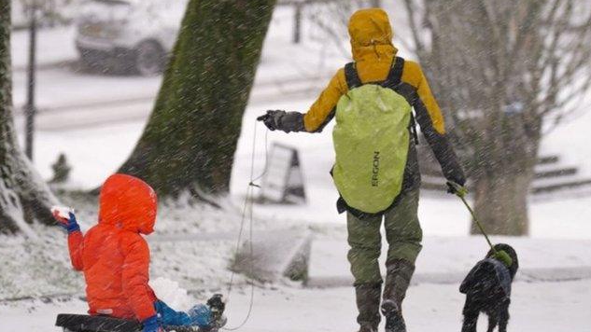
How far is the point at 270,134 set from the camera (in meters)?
55.7

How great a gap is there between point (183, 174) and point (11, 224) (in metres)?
4.02

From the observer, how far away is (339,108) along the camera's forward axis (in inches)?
525

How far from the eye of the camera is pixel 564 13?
104 feet

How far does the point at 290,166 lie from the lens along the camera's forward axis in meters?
41.8

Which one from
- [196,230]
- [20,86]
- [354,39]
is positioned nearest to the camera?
[354,39]

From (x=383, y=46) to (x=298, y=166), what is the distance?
28474 millimetres

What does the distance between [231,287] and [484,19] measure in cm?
1422

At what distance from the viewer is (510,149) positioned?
1287 inches

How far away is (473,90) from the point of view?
107 ft

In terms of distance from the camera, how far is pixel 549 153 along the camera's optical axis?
49.5 meters

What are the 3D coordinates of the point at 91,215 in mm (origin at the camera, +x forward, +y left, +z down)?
(21460, 1639, 400)

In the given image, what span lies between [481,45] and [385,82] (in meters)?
18.8

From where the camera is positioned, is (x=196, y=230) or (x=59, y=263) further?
(x=196, y=230)

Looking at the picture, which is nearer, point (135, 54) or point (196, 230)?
point (196, 230)

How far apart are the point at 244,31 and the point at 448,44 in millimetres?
11022

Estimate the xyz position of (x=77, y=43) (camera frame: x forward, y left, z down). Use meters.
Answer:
(61.05, 4.98, -2.80)

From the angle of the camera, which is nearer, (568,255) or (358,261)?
(358,261)

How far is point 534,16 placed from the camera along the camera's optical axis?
3149 cm

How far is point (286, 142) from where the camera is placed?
170 ft

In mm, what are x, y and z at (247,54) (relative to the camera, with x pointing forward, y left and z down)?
(21831, 388, -909)

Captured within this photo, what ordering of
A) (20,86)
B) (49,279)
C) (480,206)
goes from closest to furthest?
(49,279) → (480,206) → (20,86)

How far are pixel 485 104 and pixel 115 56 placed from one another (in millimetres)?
29837
